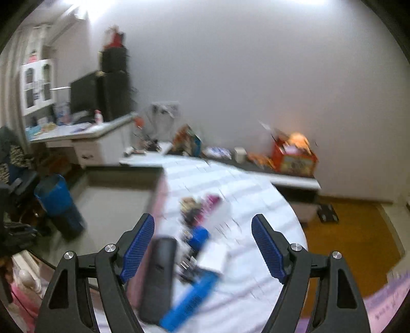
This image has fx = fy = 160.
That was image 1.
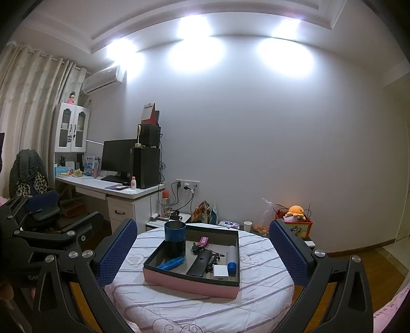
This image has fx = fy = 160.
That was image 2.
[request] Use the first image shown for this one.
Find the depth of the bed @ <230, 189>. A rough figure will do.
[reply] about 372 mm
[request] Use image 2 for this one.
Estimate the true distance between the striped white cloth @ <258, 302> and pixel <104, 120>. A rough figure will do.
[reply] about 2296 mm
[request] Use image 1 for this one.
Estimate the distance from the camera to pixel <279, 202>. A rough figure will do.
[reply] about 328 mm
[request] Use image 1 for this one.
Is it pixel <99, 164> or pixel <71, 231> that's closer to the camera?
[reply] pixel <71, 231>
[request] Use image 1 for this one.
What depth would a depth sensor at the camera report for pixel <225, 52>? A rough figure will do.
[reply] about 826 mm
